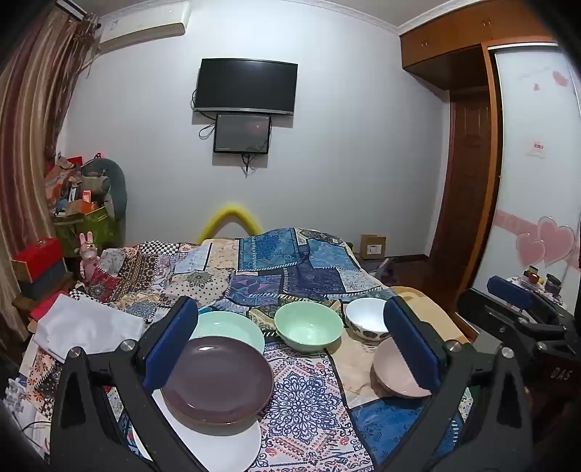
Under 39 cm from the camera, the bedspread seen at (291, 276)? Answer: No.
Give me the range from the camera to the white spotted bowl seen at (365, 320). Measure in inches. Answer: 20.1 in.
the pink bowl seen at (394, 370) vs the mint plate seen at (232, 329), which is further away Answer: The mint plate.
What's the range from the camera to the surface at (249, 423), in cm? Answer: 24.0 cm.
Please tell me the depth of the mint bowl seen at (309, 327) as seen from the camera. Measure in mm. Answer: 480 mm.
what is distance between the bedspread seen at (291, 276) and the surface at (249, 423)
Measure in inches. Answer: 22.3 in.
